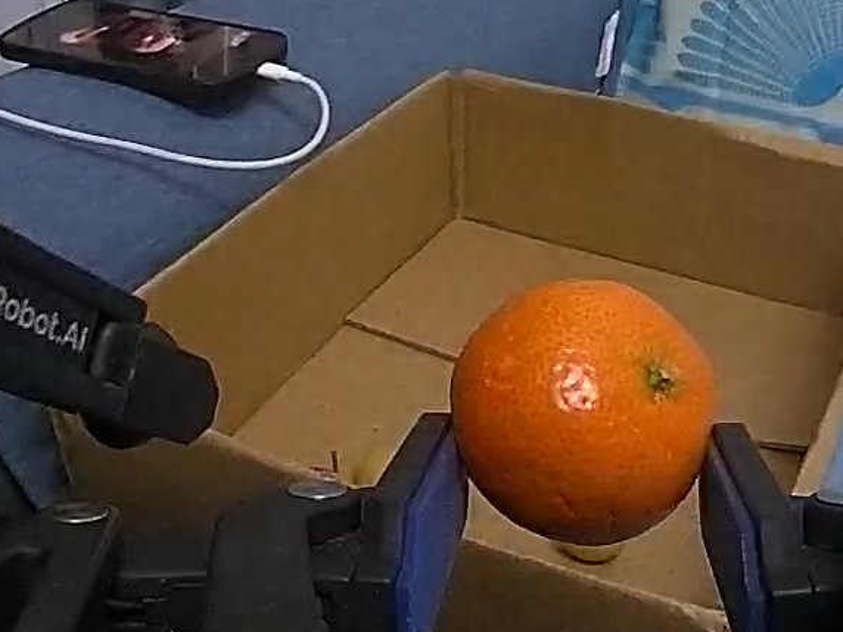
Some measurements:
The small orange fruit at [582, 399] has a depth from the camera of 0.129 m.
In reality, the small orange fruit at [582, 399] is 0.033 m wide.
